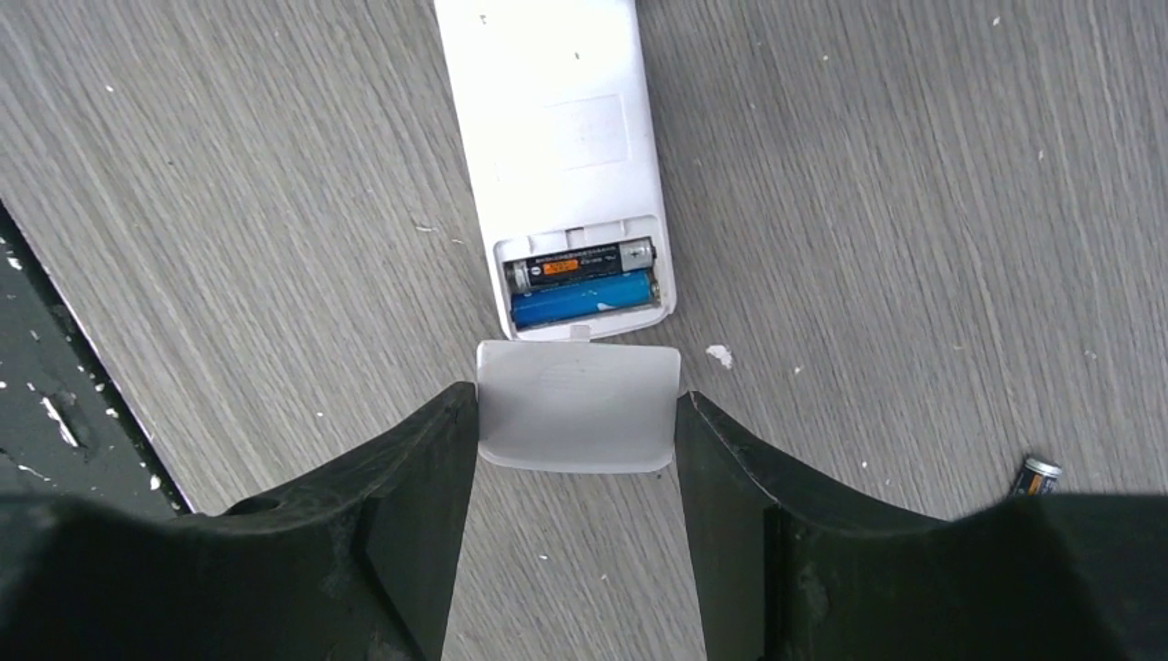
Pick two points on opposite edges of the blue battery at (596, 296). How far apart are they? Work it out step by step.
Real span ≈ 4.4 cm
Edges: (511, 314), (651, 285)
Span in the image = √((651 - 511)² + (314 - 285)²) = 143 px
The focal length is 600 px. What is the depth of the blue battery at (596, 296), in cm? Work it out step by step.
Distance = focal length · real span / span in the image = 600 · 4.4 / 143 = 18.5 cm
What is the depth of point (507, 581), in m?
0.217
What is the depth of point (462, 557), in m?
0.214
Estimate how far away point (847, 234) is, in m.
0.194
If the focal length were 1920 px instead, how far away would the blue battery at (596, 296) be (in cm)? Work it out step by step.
Distance = focal length · real span / span in the image = 1920 · 4.4 / 143 = 59.1 cm
